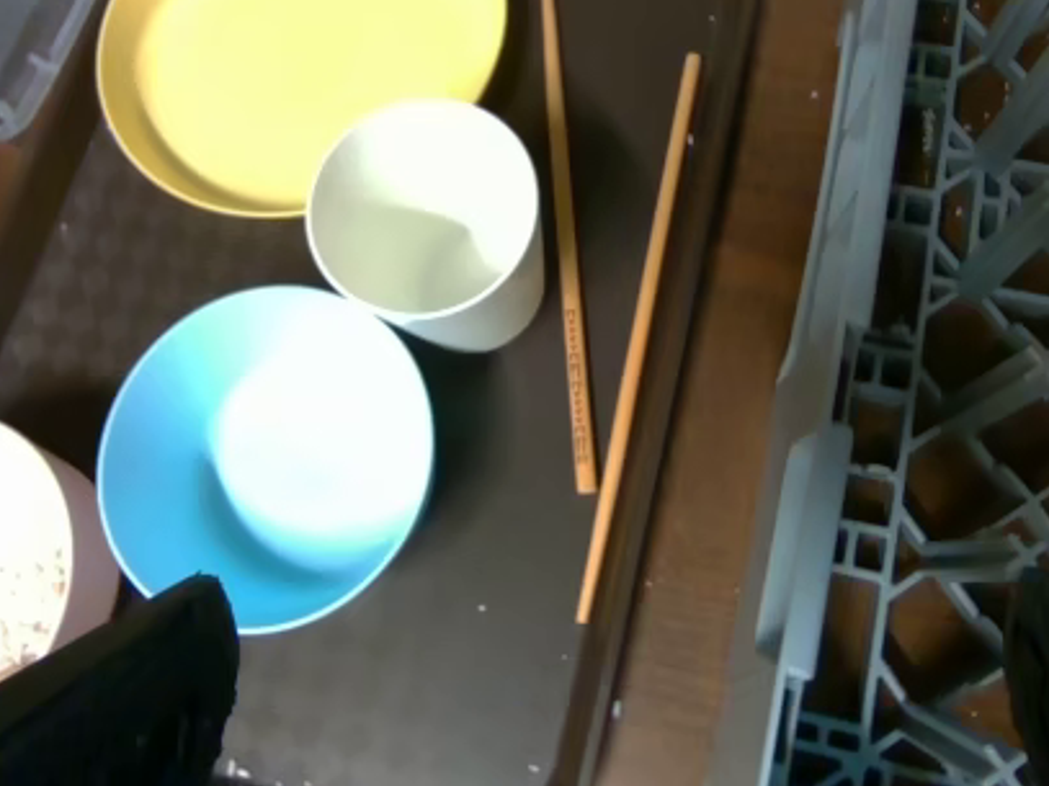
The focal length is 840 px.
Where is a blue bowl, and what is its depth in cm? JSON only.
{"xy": [264, 470], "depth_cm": 33.1}
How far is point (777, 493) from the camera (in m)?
0.276
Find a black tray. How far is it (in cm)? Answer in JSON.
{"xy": [423, 704], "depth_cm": 30.6}
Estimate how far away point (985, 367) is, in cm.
31.4
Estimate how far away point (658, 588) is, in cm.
31.3
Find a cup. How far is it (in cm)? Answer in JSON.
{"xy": [423, 212], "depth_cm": 33.1}
